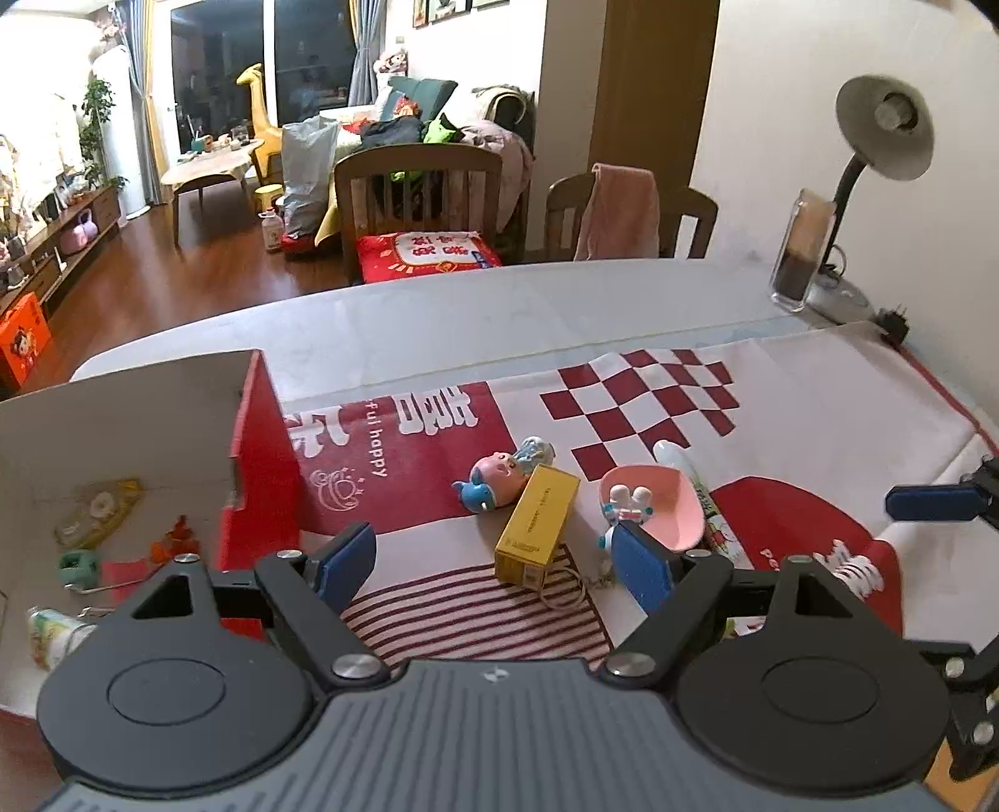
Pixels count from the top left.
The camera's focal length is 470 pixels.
(1) Need the yellow block near (529,542)'s length. Answer in metres. Return JSON.
Solution: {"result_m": 0.075}
(2) Determine the physical width of the yellow block near (529,542). Answer in metres. Return JSON.
Solution: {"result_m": 0.029}
(3) Is the yellow block near (529,542) farther from the camera than the red-and-white checked cloth near (799,432), or is it the other way around? Return JSON.
Solution: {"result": "red-and-white checked cloth"}
